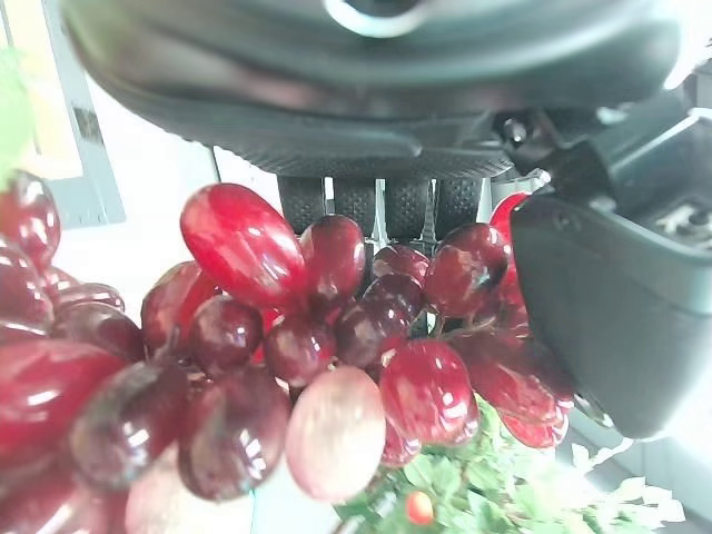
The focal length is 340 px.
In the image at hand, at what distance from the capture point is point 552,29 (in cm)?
3.4

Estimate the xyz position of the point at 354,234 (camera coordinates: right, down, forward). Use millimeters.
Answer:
(-4, -10, 77)

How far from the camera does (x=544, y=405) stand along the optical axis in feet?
0.221

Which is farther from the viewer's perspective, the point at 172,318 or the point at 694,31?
the point at 172,318

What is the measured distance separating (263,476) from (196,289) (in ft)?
0.197

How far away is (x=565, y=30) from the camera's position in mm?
34

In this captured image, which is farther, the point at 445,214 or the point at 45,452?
the point at 445,214

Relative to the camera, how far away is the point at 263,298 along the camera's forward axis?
0.071m

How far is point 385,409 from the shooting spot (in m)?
0.070

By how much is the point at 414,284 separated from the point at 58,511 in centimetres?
9.1

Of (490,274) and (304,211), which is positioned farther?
(304,211)

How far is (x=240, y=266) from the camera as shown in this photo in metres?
0.076

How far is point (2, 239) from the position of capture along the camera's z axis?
8.1cm

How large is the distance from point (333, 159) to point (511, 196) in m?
0.063

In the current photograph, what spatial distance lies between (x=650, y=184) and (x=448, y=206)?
0.218 ft

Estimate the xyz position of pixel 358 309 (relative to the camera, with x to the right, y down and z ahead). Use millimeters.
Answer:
(-3, 7, 75)

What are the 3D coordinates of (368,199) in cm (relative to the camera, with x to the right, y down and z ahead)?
(-0.1, -2.6, 11.0)

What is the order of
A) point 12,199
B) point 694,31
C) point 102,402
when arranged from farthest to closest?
point 12,199 > point 102,402 > point 694,31

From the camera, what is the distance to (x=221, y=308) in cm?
7.8

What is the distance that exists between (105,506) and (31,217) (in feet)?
0.248

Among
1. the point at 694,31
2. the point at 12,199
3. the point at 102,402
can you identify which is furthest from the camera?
the point at 12,199

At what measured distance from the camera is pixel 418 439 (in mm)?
70

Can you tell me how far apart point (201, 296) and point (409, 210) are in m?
0.070
